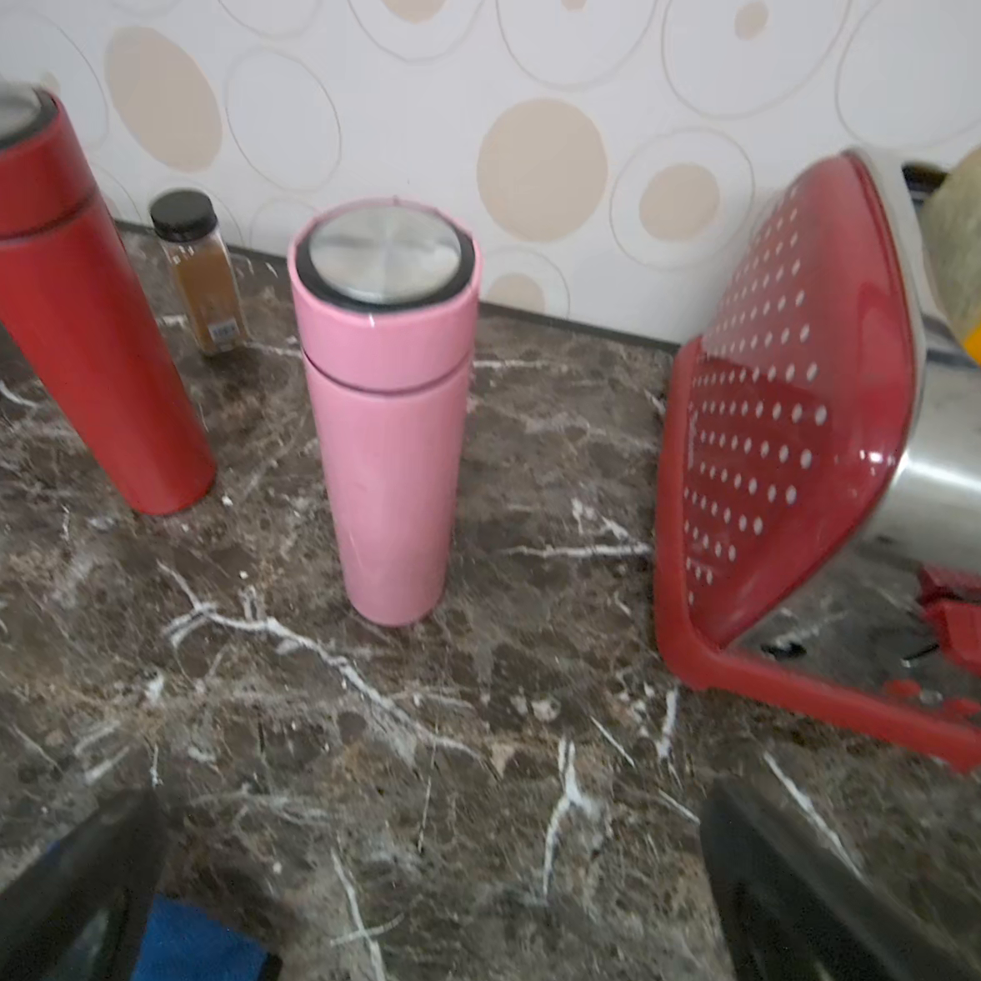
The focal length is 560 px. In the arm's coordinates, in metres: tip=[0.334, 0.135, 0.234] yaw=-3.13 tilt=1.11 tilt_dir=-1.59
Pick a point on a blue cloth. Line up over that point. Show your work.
Blue cloth: pixel (202, 960)
Spot straight below the gripper: (407, 899)
Offset right in the image ≈ -0.083 m
Offset up in the image ≈ -0.022 m
Image right, in the arm's axes = (cos(yaw), sin(yaw)) = (cos(-3.13), sin(-3.13)) = (-1.000, -0.012)
Image up, in the arm's axes = (-sin(yaw), cos(yaw)) = (0.012, -1.000)
Move = offset right × image right + offset up × image up = -0.083 × (-1.000, -0.012) + (-0.022) × (0.012, -1.000) = (0.083, 0.023) m
Target = tip + move = (0.334, 0.135) + (0.083, 0.023) = (0.417, 0.158) m
Length of the move = √(0.083² + 0.023²) = 0.086 m
Lined up before moving (within 0.02 m)? 0.086 ≥ 0.02, so no
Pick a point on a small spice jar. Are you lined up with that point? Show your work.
Small spice jar: pixel (180, 213)
Spot straight below the gripper: (407, 899)
Offset right in the image ≈ -0.170 m
Offset up in the image ≈ 0.357 m
Image right, in the arm's axes = (cos(yaw), sin(yaw)) = (cos(-3.13), sin(-3.13)) = (-1.000, -0.012)
Image up, in the arm's axes = (-sin(yaw), cos(yaw)) = (0.012, -1.000)
Move = offset right × image right + offset up × image up = -0.170 × (-1.000, -0.012) + 0.357 × (0.012, -1.000) = (0.174, -0.355) m
Target = tip + move = (0.334, 0.135) + (0.174, -0.355) = (0.508, -0.220) m
Length of the move = √(0.174² + (-0.355)²) = 0.395 m
Lined up (within 0.02 m)? 0.395 ≥ 0.02, so no
